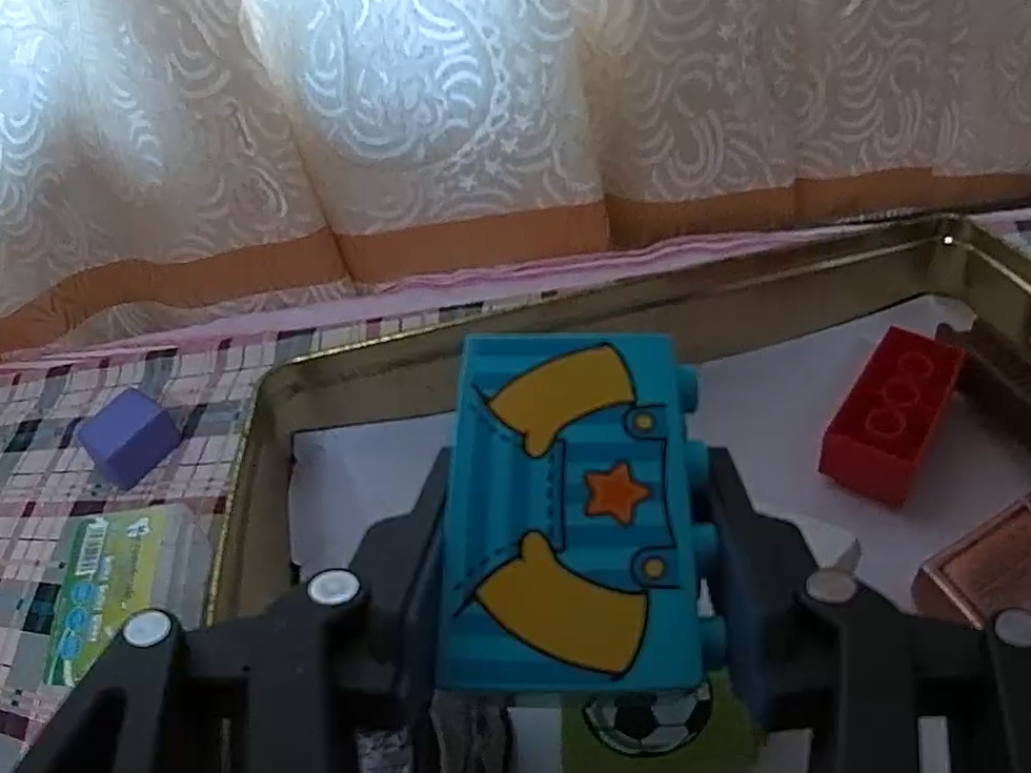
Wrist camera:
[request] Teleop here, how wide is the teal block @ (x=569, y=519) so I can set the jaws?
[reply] 3.8 centimeters
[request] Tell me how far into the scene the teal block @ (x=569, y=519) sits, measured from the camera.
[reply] 9.3 centimeters
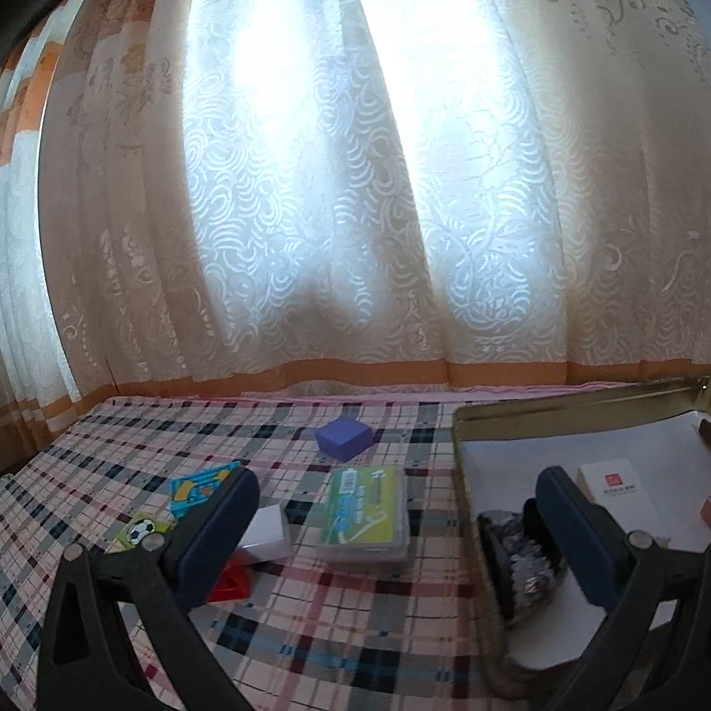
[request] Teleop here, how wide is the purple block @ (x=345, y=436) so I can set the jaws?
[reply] 5.1 centimeters
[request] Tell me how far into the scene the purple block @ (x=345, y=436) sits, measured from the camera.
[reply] 28.7 centimeters
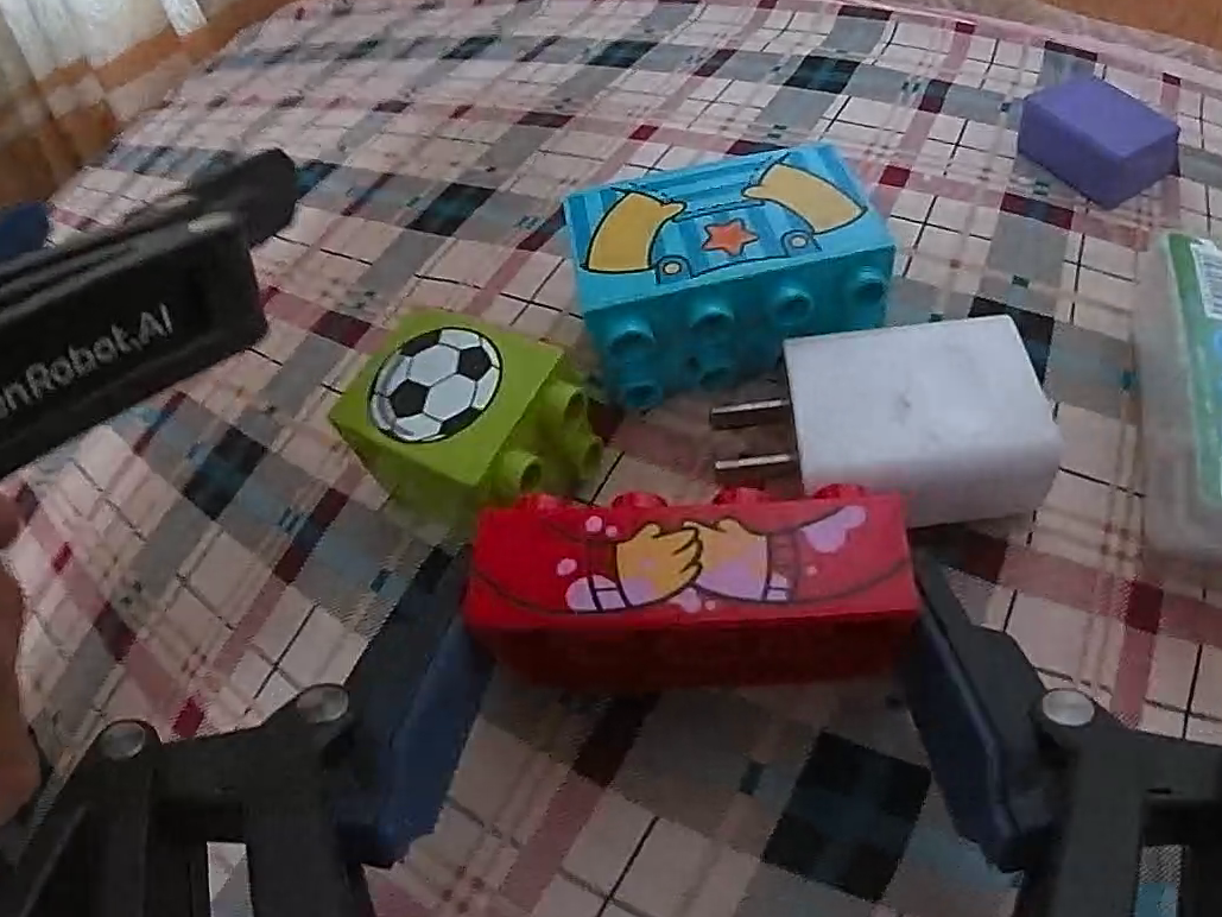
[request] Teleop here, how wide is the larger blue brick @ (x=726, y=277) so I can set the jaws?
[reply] 6.4 centimeters
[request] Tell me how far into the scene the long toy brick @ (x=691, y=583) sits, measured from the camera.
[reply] 9.7 centimeters
